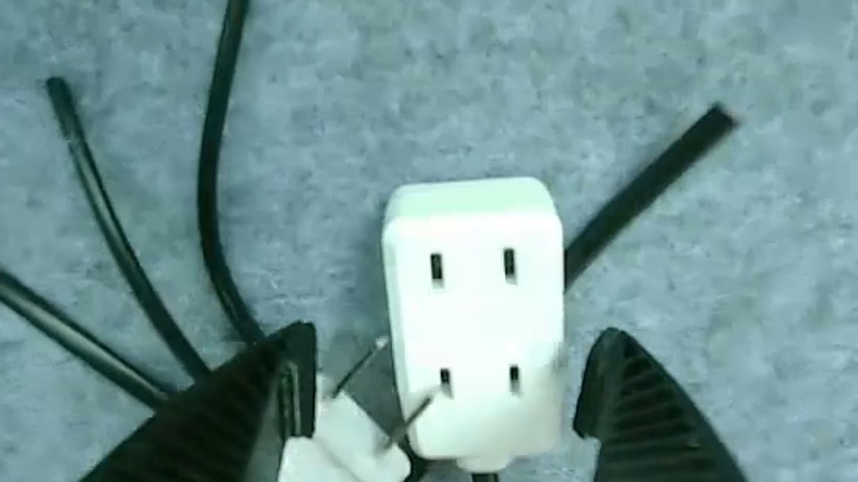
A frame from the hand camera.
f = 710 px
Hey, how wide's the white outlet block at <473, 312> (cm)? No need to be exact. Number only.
3

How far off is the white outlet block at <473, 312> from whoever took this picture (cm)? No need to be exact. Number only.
13

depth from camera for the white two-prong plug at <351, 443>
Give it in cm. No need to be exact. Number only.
15

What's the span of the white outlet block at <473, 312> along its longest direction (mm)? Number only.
58

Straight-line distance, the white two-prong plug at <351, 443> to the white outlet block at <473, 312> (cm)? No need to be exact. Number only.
4

